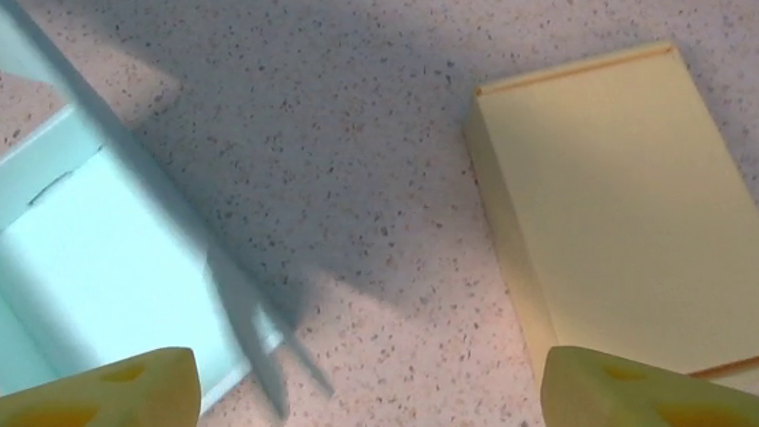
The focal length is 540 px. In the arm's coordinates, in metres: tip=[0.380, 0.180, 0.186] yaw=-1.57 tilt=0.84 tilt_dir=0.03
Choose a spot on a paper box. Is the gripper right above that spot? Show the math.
Paper box: pixel (86, 266)
Going straight down, the gripper lands at: (382, 383)
Offset right in the image ≈ -0.154 m
Offset up in the image ≈ 0.058 m
Image right, in the arm's axes = (cos(yaw), sin(yaw)) = (cos(-1.57), sin(-1.57)) = (0.001, -1.000)
Image up, in the arm's axes = (-sin(yaw), cos(yaw)) = (1.000, 0.001)
Move = offset right × image right + offset up × image up = -0.154 × (0.001, -1.000) + 0.058 × (1.000, 0.001) = (0.058, 0.154) m
New position = tip + move = (0.380, 0.180) + (0.058, 0.154) = (0.438, 0.334) m
Distance to move = √(0.058² + 0.154²) = 0.165 m
Lined up (within 0.02 m)? 0.165 ≥ 0.02, so no
